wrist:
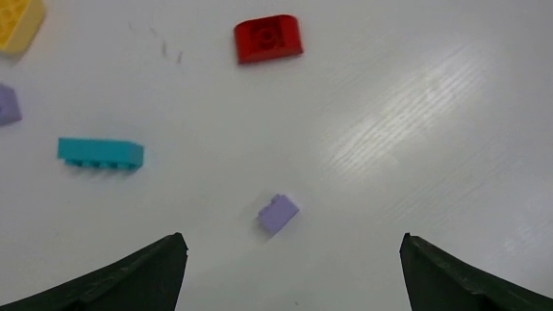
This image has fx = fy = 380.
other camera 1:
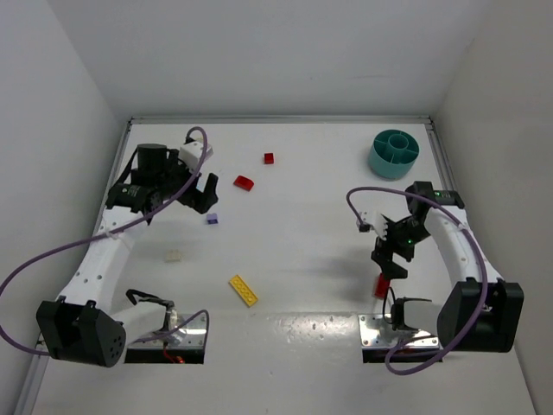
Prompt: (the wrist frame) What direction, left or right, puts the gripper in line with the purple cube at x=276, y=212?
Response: left

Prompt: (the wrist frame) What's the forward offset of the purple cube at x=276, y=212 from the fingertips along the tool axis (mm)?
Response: 120

